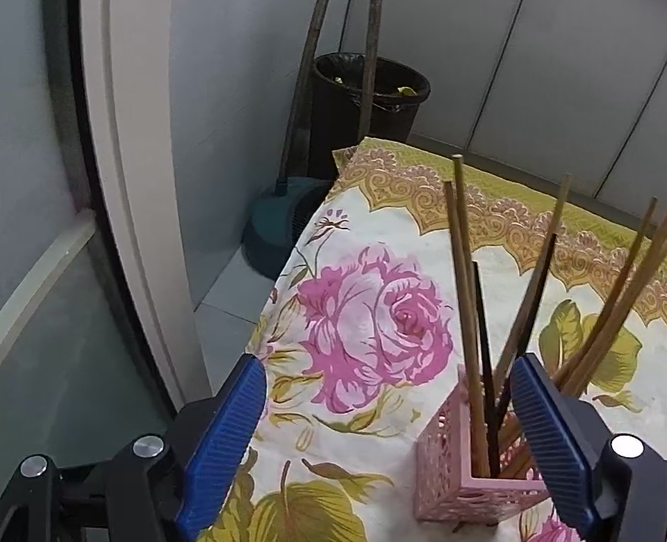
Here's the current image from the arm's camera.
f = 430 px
distance camera pixel x=451, y=140
(A) 232.7 centimetres
(B) 108.3 centimetres
(C) 158.8 centimetres
B
Pixel x=554, y=140 — depth?
(A) 58.4 centimetres
(B) 277.4 centimetres
(C) 165.0 centimetres
(D) 98.1 centimetres
D
Which lies at a shorter distance from the camera: pixel x=595, y=244 or pixel x=285, y=462?
(A) pixel x=285, y=462
(B) pixel x=595, y=244
A
I need to know which of pixel x=291, y=78 and pixel x=636, y=410 is farther from the camera.
(A) pixel x=636, y=410
(B) pixel x=291, y=78
B
How far into the scene is pixel x=153, y=327, counting from the camera?
(A) 33.9 centimetres
(B) 55.4 centimetres
A
